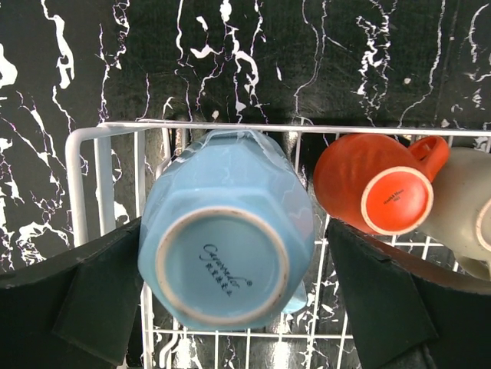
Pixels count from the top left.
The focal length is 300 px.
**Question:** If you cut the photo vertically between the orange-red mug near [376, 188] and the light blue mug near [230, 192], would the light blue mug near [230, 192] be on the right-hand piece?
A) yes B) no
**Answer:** B) no

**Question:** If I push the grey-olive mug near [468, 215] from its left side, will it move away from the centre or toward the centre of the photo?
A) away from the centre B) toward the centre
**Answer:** A) away from the centre

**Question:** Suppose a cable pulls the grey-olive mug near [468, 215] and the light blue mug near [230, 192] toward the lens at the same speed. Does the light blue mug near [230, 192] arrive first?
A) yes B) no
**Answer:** A) yes

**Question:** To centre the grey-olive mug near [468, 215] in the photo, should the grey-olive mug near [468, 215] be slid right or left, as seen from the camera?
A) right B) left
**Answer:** B) left

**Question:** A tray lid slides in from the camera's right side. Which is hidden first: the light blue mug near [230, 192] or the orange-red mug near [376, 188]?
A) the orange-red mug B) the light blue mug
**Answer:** A) the orange-red mug

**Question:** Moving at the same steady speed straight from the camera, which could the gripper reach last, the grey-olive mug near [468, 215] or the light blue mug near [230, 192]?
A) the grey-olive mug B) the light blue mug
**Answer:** A) the grey-olive mug

